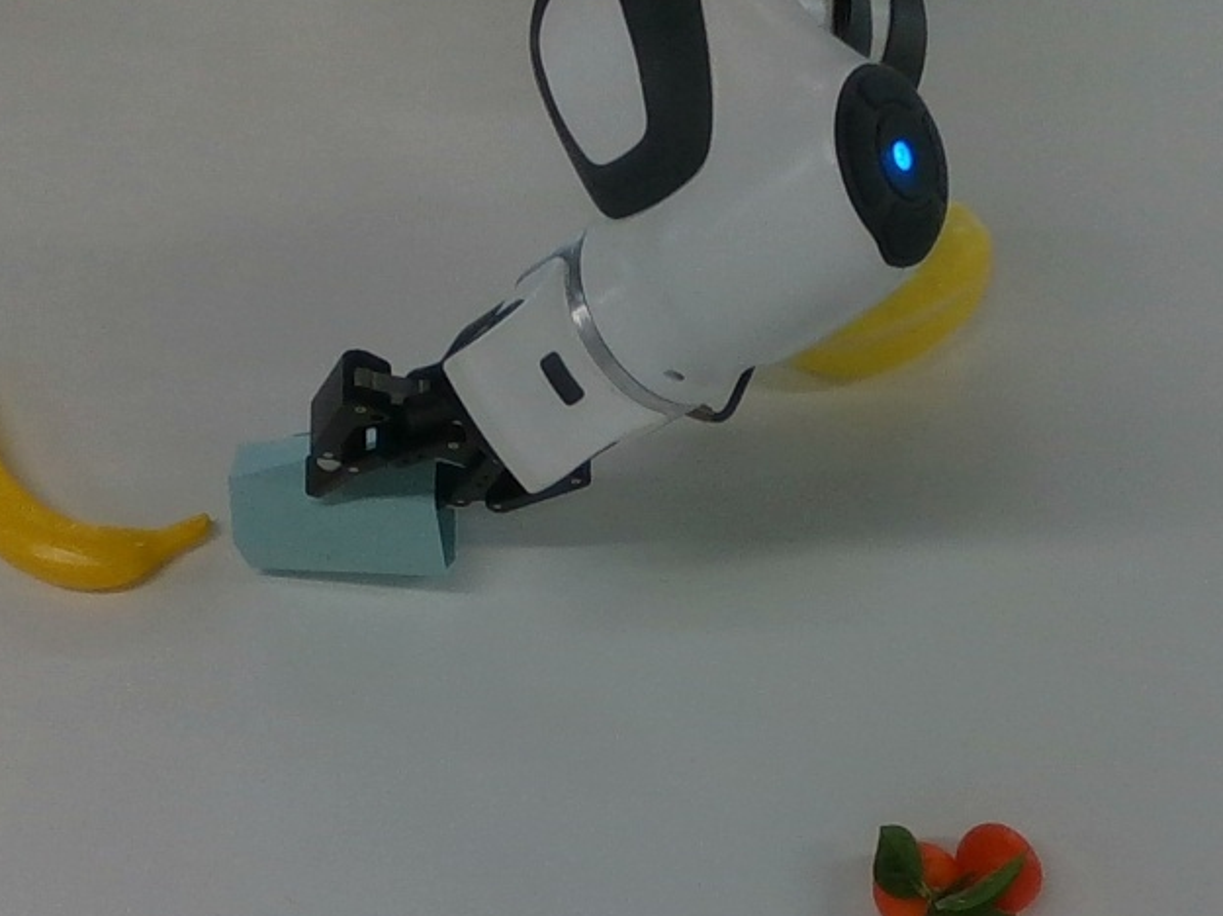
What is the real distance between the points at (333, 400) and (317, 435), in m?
0.022
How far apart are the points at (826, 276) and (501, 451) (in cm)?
14.6
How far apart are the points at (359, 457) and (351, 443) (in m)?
0.009
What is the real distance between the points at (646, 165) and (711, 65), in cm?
4.2
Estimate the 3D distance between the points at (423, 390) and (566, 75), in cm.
17.4
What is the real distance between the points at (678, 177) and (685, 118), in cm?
2.2
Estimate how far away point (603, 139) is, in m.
0.649
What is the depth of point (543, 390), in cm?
68.3
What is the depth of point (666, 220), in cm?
65.2
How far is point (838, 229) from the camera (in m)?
0.614
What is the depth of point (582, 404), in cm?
69.1
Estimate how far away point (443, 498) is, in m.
0.866
